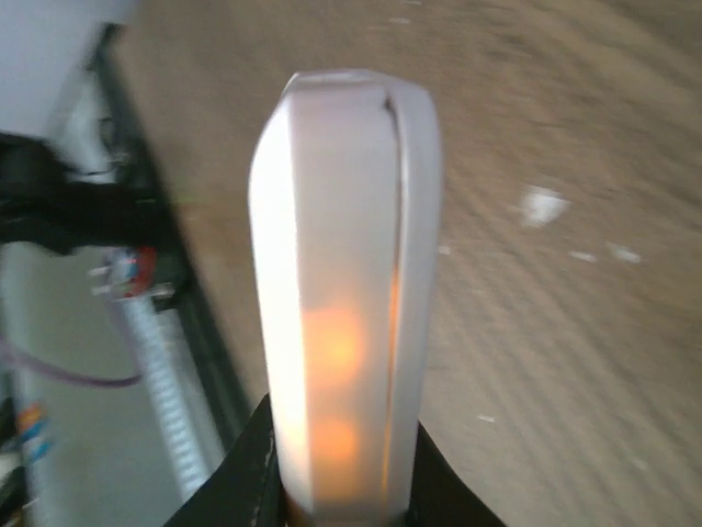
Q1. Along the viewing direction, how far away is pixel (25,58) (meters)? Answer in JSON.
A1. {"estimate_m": 0.552}

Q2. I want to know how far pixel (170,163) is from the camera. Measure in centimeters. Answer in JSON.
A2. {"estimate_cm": 43.8}

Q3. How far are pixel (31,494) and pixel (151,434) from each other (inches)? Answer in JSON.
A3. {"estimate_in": 14.5}

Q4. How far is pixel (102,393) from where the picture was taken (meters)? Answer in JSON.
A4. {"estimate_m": 0.506}

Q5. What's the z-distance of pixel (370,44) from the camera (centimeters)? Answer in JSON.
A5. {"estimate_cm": 28.7}

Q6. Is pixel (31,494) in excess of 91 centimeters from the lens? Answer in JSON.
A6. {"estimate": false}

